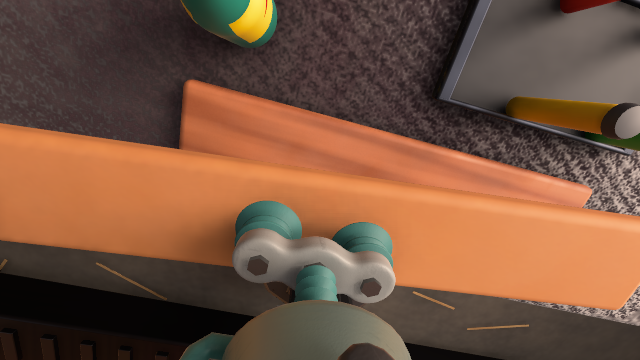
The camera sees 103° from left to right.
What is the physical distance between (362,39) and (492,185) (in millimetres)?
219

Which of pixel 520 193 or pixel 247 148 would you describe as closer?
pixel 247 148

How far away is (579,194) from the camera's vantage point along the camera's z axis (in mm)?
306

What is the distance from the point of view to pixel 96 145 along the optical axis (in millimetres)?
114

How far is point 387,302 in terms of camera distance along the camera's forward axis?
1.418 m

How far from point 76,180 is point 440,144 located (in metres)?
0.311

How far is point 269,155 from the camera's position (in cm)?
28.0

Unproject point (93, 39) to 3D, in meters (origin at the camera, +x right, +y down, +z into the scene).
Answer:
(-0.221, -0.137, 0.252)

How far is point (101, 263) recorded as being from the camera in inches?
50.50

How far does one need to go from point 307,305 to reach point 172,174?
0.295 ft

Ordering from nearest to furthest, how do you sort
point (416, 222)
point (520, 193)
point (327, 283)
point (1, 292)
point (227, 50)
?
point (327, 283), point (416, 222), point (227, 50), point (520, 193), point (1, 292)

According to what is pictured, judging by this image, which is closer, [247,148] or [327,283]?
[327,283]

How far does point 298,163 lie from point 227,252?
163 millimetres

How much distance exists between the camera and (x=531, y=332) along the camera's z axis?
152.9 centimetres

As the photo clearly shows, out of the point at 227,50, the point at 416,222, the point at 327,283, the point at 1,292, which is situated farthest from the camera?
the point at 1,292

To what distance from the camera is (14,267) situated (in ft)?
4.198

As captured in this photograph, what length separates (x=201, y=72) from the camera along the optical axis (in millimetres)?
265

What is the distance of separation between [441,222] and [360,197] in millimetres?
44

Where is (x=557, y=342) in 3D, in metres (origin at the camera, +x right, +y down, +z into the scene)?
(1.441, 0.986, 1.565)

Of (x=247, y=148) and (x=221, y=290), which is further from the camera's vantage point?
(x=221, y=290)

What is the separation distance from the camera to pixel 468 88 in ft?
0.877

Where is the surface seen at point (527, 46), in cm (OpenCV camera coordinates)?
(20.4, -13.2, 25.4)

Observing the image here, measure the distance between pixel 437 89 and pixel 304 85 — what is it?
139 millimetres
